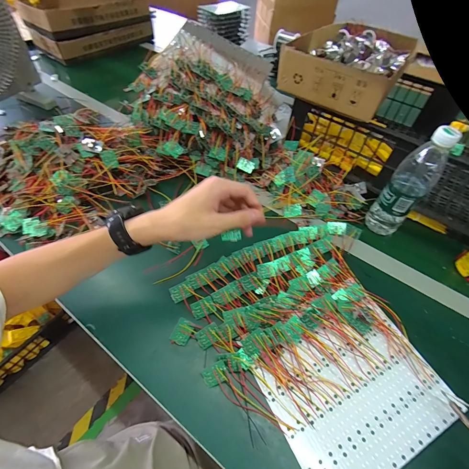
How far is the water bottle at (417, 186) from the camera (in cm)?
49.7
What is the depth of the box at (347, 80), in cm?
61.4
